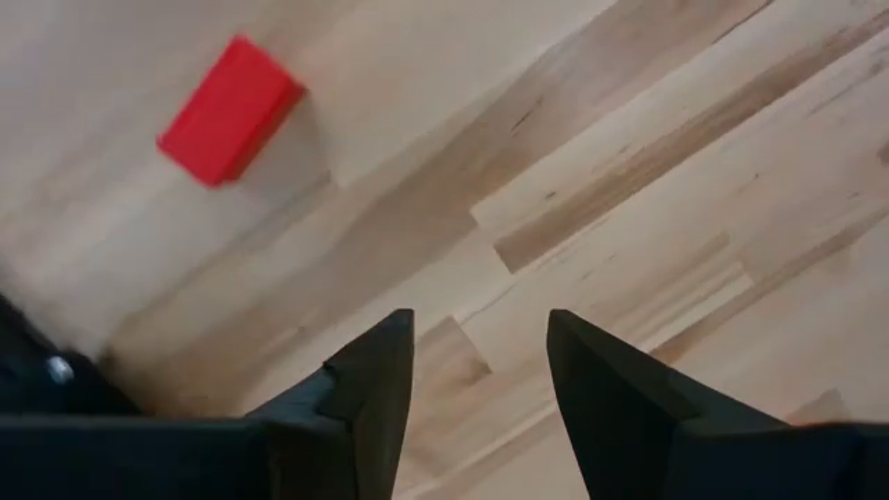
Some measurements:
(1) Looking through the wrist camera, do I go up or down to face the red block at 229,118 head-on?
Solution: up
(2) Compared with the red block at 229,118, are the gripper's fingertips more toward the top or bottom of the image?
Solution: bottom
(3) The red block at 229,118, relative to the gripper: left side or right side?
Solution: left
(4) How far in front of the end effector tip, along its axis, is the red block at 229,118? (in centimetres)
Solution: 9.5
